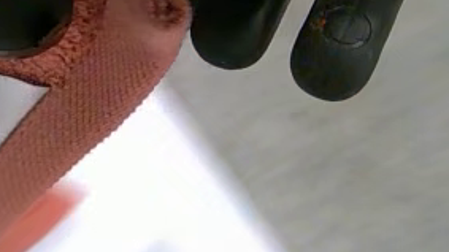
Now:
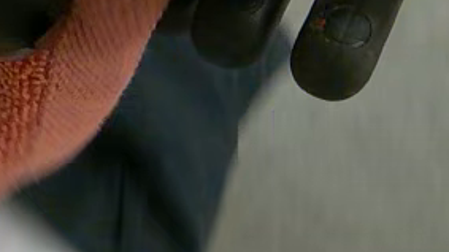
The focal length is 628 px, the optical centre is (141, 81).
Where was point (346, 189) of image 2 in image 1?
out of view
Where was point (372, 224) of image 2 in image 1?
out of view
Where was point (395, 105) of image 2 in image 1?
out of view
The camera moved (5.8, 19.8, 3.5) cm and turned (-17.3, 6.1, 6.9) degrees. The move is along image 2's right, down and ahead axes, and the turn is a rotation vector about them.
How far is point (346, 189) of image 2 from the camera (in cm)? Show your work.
In image 1: out of view, so can't triangulate
Depth by eye ~ 81.7 cm
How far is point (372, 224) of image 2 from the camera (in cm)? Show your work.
In image 1: out of view, so can't triangulate
Depth by eye ~ 84.0 cm
